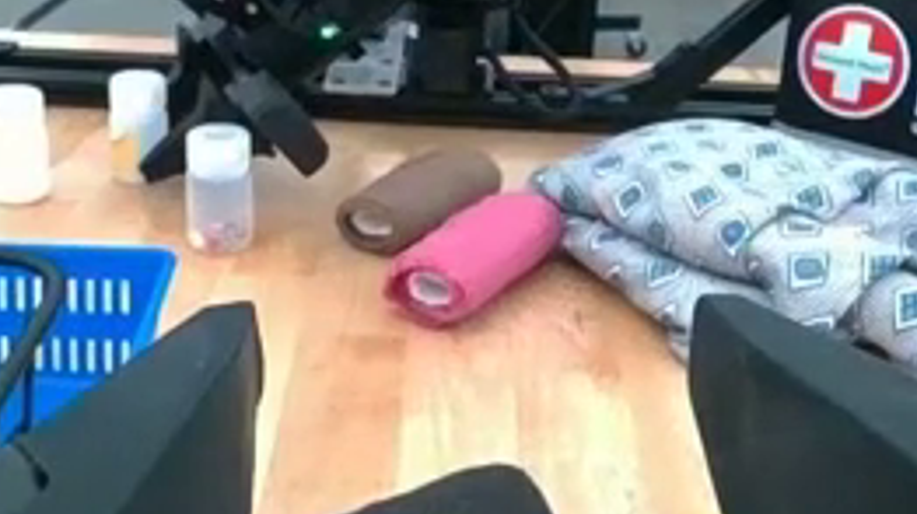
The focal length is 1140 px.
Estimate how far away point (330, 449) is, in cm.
42.3
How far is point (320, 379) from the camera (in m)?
0.466
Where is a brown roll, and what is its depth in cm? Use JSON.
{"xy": [383, 218], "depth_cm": 57.2}
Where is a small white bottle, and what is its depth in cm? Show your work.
Position in the image: (218, 148)
Edges: (220, 127), (220, 250)
Size in pixels = 250 - 127 = 123 px
Real size ≈ 6.1 cm
Distance = focal length × real size / size in pixels = 1140 × 6.1 / 123 = 56.5 cm
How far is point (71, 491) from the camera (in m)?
0.068
